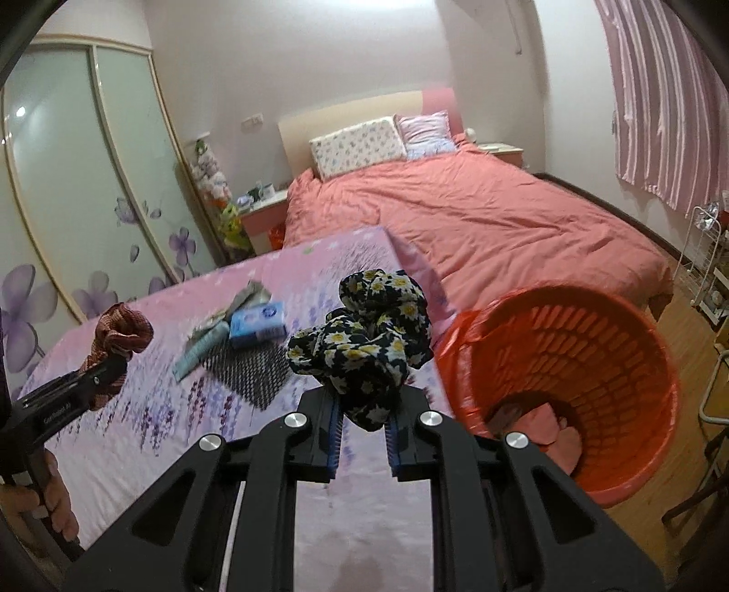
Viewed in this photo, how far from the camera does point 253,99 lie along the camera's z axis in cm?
166.4

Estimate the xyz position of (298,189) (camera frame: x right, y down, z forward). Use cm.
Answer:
(-45.2, -72.0, 176.8)

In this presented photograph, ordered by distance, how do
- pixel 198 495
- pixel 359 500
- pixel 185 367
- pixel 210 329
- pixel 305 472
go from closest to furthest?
pixel 198 495 → pixel 305 472 → pixel 359 500 → pixel 185 367 → pixel 210 329

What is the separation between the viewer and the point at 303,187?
1.76 metres

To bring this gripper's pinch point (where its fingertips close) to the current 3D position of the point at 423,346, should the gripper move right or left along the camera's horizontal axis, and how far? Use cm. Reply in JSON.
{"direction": "right", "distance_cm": 2.2}

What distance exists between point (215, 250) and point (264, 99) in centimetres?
135.2

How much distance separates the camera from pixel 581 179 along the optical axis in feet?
6.32

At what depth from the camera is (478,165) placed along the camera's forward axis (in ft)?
5.02

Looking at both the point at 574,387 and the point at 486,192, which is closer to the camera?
the point at 574,387

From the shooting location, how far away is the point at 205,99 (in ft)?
5.09

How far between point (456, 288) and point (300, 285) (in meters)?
0.47

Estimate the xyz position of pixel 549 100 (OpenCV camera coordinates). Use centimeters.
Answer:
(182.8, -193.7, 181.5)

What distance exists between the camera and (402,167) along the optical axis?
5.708 feet

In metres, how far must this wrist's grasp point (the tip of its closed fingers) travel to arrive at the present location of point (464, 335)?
0.18

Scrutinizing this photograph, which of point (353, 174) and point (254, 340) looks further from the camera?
point (353, 174)

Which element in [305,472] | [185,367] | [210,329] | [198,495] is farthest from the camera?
[210,329]

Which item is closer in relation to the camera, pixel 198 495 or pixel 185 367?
pixel 198 495

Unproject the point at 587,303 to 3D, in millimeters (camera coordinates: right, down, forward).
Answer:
(290, 9, 283)

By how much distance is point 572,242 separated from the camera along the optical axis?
749mm

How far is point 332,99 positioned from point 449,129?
3.152ft

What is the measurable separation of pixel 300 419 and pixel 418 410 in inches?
1.40

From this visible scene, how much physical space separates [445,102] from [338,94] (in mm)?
873

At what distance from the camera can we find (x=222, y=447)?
6.0 centimetres

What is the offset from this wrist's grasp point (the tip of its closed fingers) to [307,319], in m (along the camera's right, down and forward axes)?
(-0.073, -0.007, 0.214)

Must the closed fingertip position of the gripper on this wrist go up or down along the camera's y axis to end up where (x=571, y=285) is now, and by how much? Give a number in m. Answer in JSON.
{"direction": "up", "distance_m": 0.050}

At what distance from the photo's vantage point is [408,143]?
6.180ft

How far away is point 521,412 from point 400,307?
0.43 metres
